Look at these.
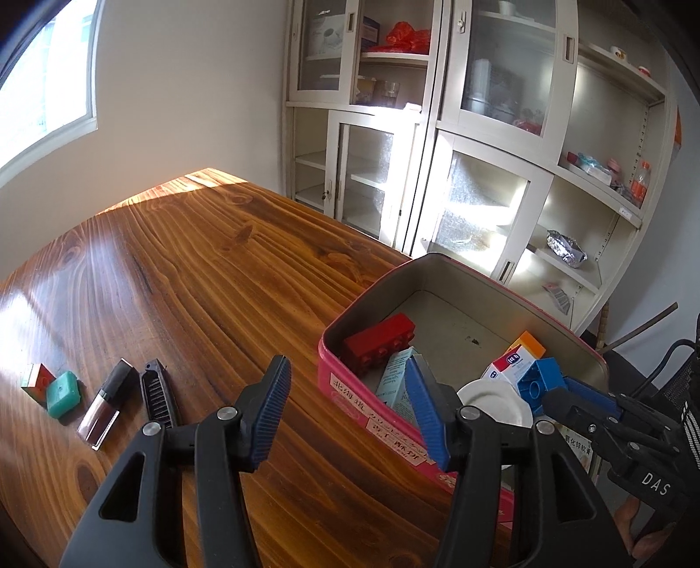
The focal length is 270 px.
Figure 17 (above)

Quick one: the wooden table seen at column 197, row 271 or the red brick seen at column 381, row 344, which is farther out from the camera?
The wooden table is more distant.

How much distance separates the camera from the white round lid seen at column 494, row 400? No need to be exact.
Depth: 15cm.

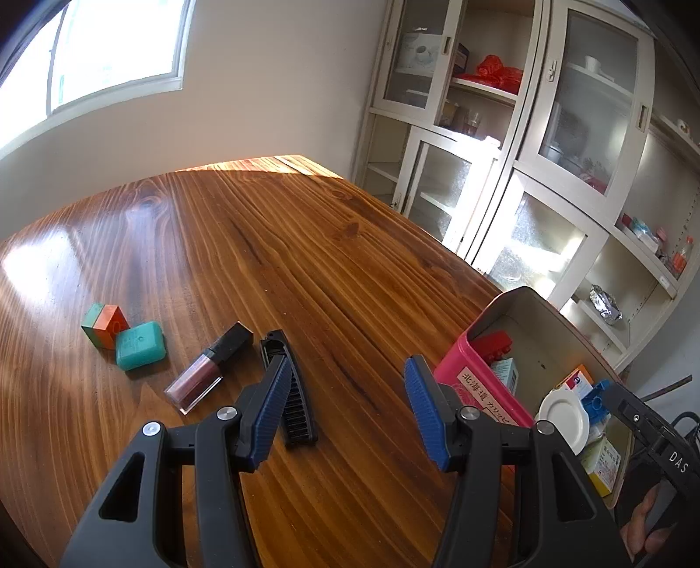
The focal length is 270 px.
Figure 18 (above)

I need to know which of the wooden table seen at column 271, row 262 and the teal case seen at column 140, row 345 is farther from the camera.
The wooden table is further away.

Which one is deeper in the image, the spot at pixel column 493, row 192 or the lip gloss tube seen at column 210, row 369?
That would be the spot at pixel column 493, row 192.

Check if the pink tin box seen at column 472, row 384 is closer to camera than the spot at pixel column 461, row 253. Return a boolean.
true

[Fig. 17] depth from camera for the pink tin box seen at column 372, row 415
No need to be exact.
I'd estimate 16cm.

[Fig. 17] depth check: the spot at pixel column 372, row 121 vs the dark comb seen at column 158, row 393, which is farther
The spot at pixel column 372, row 121 is more distant.

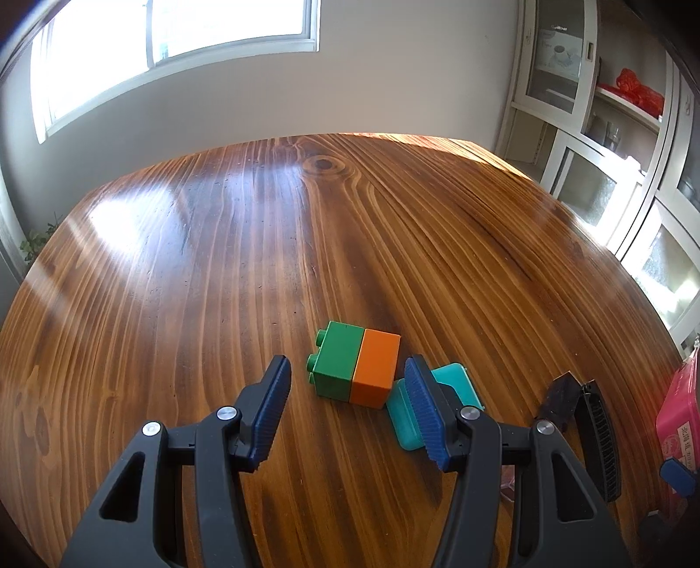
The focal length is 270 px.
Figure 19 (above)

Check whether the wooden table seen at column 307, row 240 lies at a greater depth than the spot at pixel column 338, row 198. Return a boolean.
false

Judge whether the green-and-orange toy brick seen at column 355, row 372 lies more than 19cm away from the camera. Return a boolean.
false

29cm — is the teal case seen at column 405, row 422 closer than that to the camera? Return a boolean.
true

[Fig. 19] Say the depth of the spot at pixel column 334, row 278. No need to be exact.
It's about 20cm away.

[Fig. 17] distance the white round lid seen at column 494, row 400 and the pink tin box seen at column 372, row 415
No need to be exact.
About 9cm.

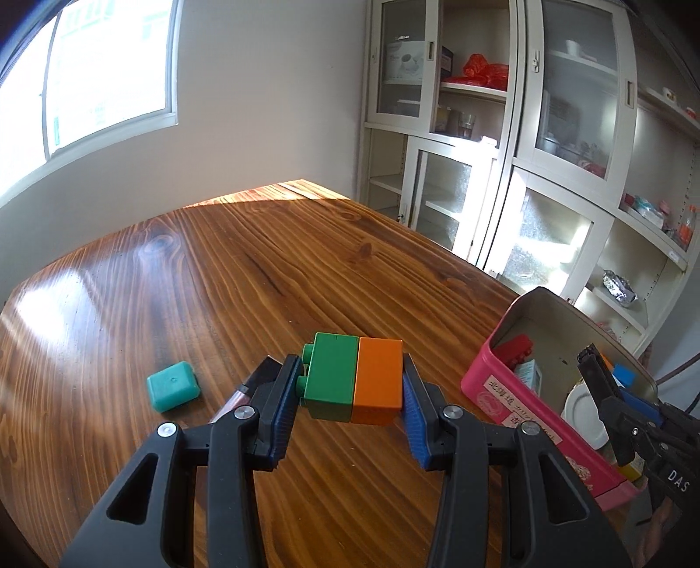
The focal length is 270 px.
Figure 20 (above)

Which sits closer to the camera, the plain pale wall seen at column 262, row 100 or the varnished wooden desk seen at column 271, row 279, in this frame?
Pretty sure it's the varnished wooden desk.

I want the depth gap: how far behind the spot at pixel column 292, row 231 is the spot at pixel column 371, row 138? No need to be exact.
It's 89cm farther away.

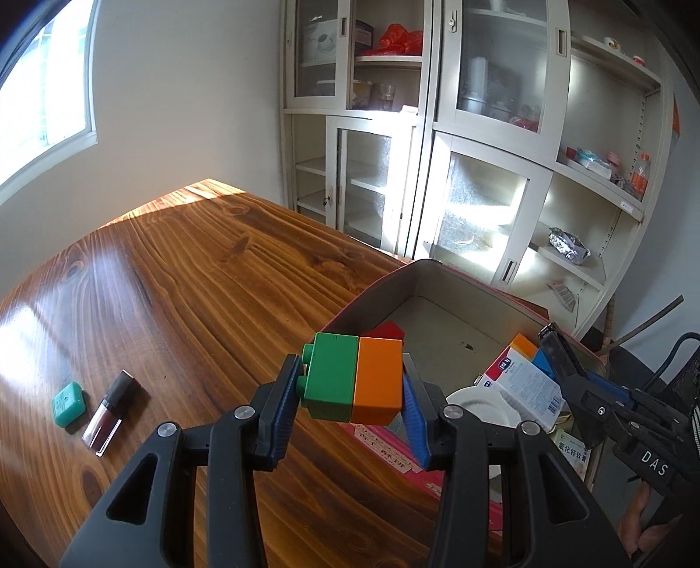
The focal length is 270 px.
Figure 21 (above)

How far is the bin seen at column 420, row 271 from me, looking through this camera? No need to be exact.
28cm from the camera.

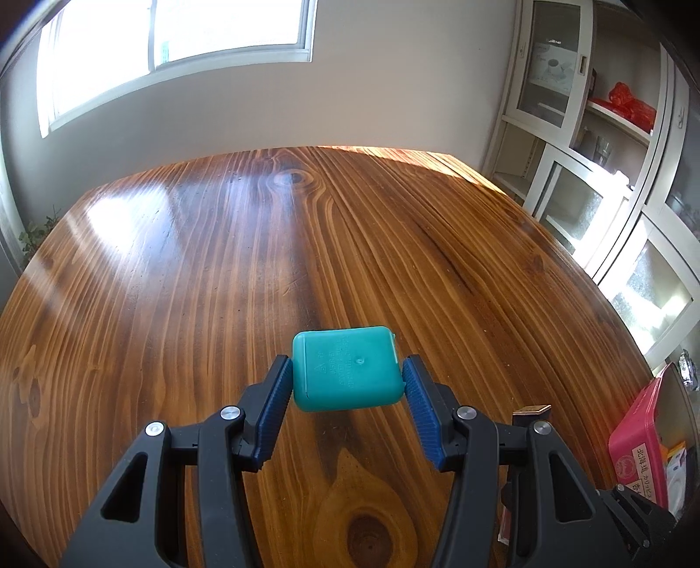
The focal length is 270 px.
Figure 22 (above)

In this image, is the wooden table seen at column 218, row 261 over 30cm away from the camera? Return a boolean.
false

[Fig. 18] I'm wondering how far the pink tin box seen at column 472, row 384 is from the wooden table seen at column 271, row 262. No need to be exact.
The distance is about 26cm.

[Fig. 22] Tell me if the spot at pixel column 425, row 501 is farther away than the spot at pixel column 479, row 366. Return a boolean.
false

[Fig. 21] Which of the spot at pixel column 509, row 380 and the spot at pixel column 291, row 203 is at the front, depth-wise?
The spot at pixel column 509, row 380 is closest.

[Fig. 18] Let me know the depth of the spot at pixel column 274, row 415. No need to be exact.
Looks like 9cm.

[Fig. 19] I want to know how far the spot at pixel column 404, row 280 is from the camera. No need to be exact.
That's 21cm.

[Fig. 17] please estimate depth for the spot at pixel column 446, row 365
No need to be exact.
It's about 23cm away.

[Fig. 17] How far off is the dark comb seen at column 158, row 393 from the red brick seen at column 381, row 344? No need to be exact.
I'd say 19cm.

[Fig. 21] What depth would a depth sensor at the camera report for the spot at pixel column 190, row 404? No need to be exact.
19cm from the camera.

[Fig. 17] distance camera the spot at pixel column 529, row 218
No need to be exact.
Roughly 72cm from the viewpoint.

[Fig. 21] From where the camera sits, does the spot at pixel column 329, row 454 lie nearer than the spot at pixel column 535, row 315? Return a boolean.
true

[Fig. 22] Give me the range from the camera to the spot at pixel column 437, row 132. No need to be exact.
Somewhere near 106cm.

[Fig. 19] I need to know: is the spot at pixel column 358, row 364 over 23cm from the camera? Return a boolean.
false

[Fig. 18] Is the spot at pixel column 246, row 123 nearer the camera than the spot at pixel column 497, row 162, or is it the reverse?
That would be the spot at pixel column 497, row 162.

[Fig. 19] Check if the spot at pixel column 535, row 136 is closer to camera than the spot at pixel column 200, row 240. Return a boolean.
false

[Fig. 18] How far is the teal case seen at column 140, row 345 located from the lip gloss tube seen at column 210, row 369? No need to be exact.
~7cm

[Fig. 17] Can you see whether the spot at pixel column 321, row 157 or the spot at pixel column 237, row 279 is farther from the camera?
The spot at pixel column 321, row 157 is the more distant one.

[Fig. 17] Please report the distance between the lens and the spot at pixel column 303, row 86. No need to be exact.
It's roughly 106cm from the lens.

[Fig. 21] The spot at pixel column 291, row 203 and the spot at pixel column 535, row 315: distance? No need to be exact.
Straight line: 157cm.

